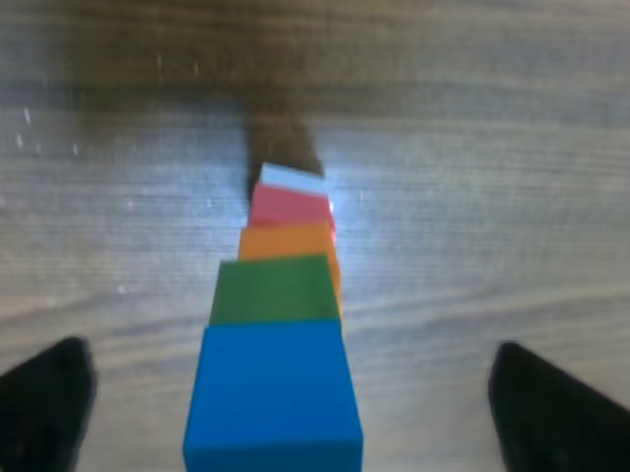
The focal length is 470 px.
How far apart are the fingertips and the blue cube located at column 273, row 423? It measures 0.023 m.
